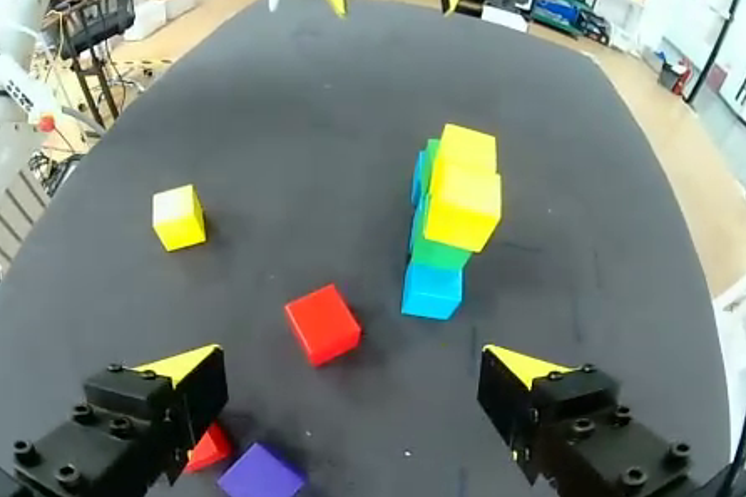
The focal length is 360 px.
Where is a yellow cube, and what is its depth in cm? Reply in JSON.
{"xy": [178, 210], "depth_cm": 21.0}
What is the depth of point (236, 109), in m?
0.329
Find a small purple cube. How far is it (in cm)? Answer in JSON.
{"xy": [260, 482], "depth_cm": 12.3}
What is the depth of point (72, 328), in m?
0.179
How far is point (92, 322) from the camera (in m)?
0.186
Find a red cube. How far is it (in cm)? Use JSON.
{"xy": [327, 330], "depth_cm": 17.4}
